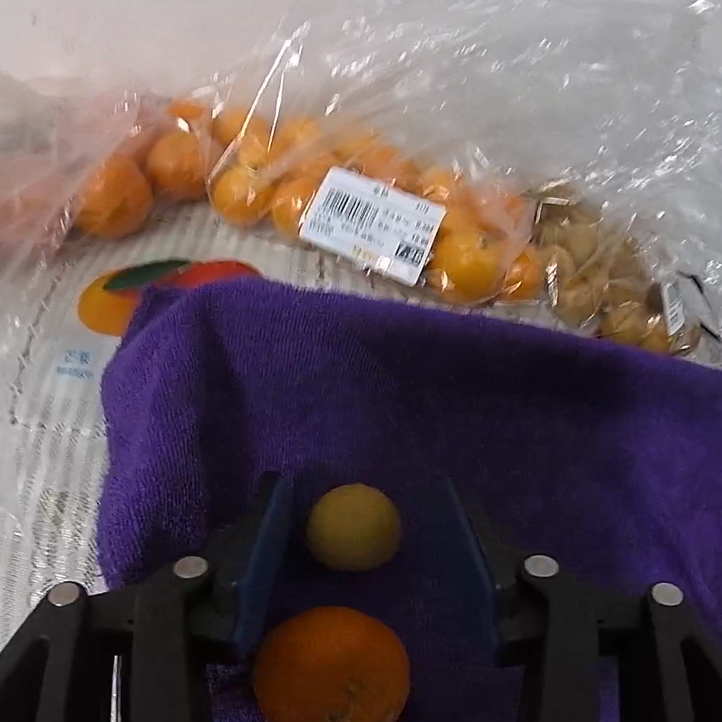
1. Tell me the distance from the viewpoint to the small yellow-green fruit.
116 millimetres
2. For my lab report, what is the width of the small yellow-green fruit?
27 millimetres
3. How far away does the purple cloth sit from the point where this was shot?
172 millimetres
